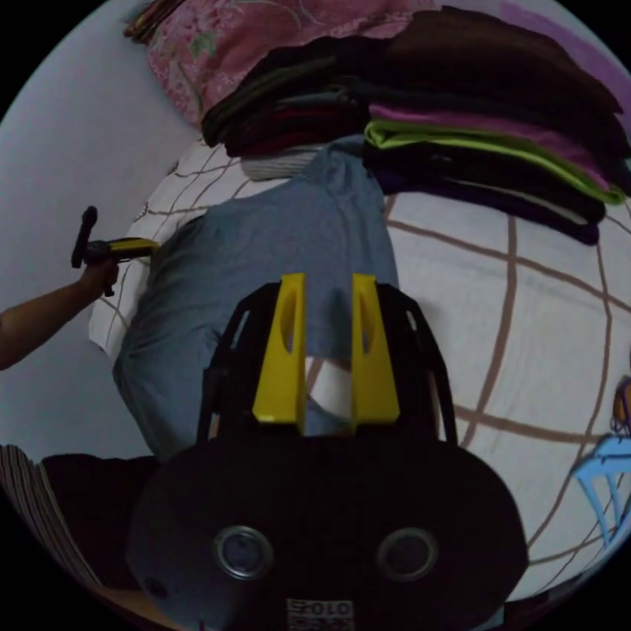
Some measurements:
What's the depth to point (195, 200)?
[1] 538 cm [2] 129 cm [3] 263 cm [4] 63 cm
4

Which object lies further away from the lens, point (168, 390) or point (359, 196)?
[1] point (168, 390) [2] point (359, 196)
1

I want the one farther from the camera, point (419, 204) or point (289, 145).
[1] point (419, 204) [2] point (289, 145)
2

